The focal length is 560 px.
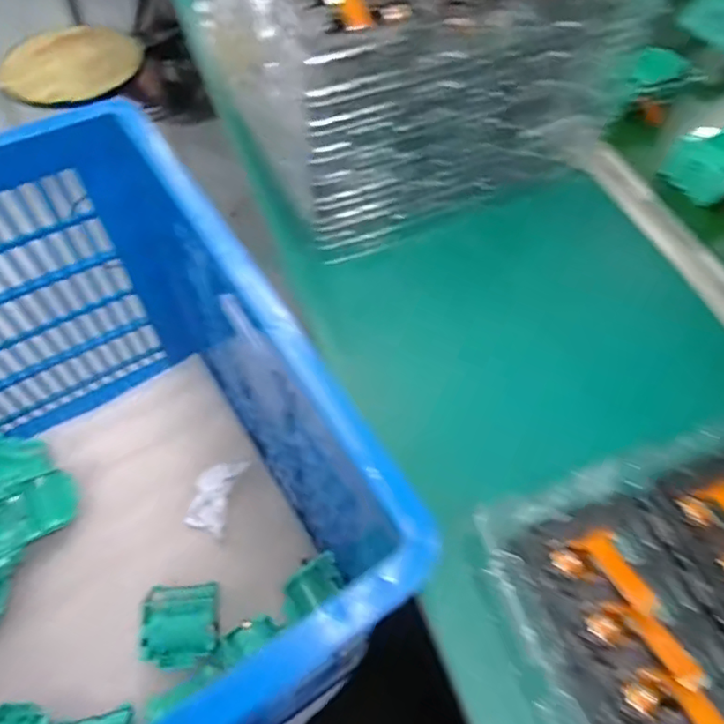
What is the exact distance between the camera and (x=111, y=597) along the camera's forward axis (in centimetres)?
67.4

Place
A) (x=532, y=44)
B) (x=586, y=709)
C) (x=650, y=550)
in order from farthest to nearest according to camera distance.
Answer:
(x=532, y=44) > (x=650, y=550) > (x=586, y=709)

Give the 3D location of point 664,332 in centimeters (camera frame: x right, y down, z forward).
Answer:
(26.8, -2.7, 49.7)

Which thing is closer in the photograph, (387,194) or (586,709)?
(586,709)

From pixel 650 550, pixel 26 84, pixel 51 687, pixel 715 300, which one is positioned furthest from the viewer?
pixel 26 84

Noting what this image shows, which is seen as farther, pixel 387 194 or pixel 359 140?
pixel 387 194

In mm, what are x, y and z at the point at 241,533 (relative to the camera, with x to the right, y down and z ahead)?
(-158, 224, 727)

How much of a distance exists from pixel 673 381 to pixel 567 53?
28.5 centimetres

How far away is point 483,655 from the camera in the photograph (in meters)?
0.32

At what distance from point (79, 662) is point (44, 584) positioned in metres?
0.10

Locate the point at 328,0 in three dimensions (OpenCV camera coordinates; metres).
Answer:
(-0.023, -0.246, 0.378)

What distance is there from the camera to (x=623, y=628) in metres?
0.29

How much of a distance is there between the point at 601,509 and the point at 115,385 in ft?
2.24

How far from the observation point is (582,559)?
1.022 feet

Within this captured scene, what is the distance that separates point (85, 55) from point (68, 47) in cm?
3.4

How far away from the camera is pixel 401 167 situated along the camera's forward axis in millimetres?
430

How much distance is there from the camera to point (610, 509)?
1.048 ft

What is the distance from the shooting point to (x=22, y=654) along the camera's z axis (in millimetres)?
623

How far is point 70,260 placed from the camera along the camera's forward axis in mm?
578

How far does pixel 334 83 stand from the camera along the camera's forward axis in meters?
0.36

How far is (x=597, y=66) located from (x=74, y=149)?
1.474ft

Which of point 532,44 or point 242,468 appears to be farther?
point 242,468

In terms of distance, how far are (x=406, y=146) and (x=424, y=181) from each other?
41 millimetres
